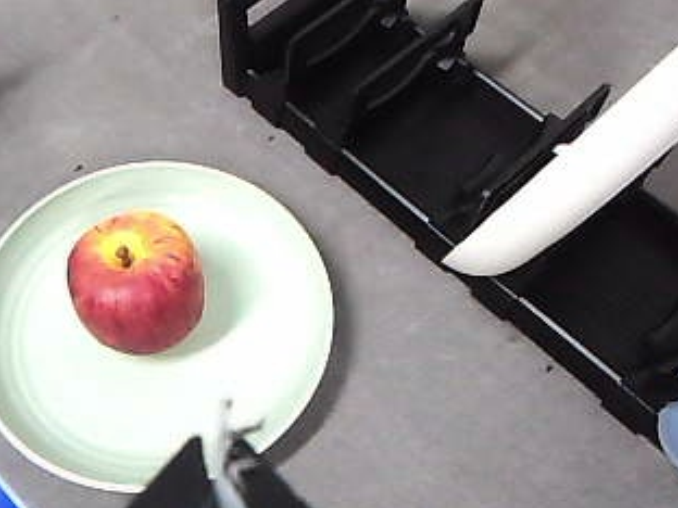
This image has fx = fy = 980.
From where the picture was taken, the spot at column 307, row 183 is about 602 mm away.
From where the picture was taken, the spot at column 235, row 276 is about 560 mm away.
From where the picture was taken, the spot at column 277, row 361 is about 532 mm away.
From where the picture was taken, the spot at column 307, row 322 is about 540 mm away.
